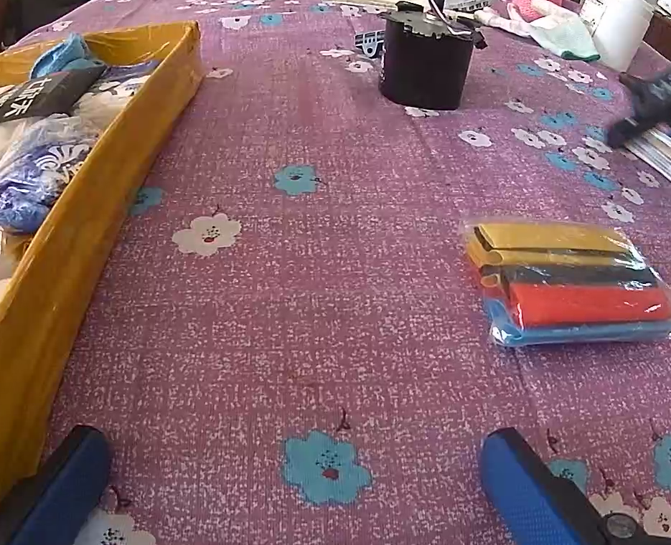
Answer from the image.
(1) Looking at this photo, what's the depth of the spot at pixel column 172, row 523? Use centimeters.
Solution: 9.1cm
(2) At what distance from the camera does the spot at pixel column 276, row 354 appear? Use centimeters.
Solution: 13.1cm
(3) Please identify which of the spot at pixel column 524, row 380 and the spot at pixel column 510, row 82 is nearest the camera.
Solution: the spot at pixel column 524, row 380
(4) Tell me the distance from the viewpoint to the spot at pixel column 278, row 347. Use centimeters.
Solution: 13.3cm
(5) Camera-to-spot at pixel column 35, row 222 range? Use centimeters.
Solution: 12.6cm
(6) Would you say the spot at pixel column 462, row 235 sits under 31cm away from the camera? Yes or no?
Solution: yes
